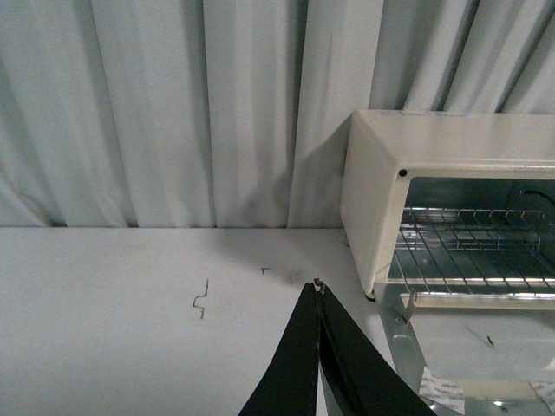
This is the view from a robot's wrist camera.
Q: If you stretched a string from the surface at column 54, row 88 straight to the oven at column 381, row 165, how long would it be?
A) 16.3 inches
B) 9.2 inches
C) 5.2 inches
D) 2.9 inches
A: A
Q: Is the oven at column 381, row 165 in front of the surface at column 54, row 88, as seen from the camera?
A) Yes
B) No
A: A
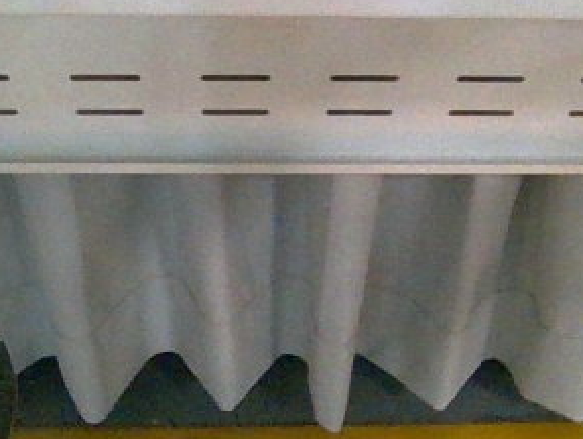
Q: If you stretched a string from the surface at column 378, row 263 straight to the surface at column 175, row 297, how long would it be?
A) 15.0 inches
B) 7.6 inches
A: B
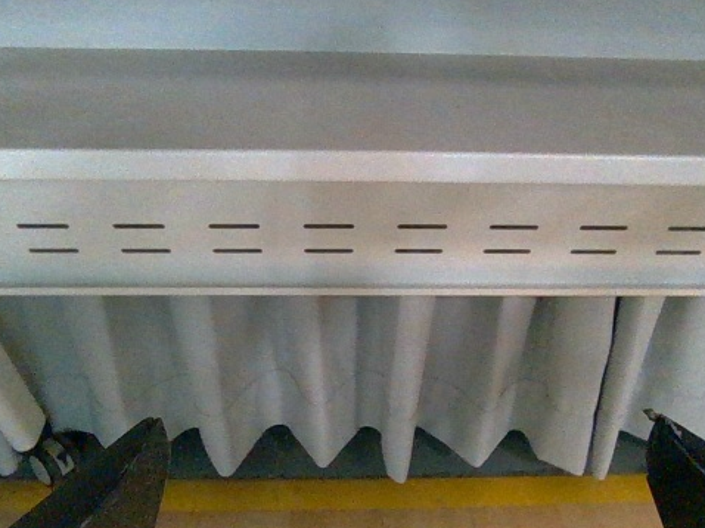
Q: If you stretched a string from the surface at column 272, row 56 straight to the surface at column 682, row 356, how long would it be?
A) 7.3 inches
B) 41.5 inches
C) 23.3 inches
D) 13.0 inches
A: C
